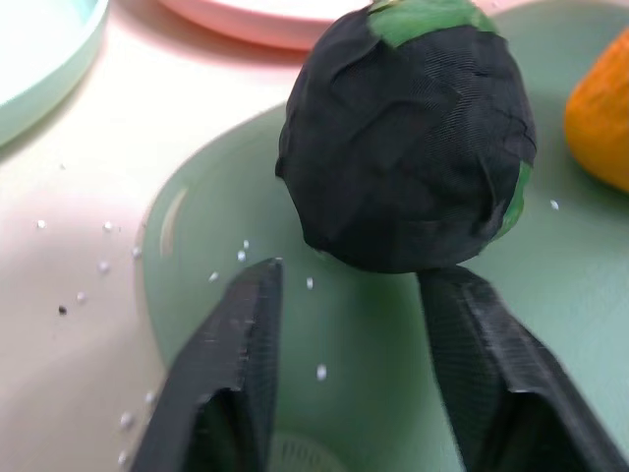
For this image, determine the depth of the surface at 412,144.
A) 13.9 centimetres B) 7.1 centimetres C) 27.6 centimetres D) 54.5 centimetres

B

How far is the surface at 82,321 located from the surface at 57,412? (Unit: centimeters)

2.3 centimetres

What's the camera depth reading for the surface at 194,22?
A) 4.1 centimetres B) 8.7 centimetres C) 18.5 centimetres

C

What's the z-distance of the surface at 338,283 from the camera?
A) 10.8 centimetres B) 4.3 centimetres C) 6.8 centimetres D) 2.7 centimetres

A

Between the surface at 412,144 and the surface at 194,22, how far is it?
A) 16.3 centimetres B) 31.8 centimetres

A

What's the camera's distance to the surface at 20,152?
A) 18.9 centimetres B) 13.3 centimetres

B

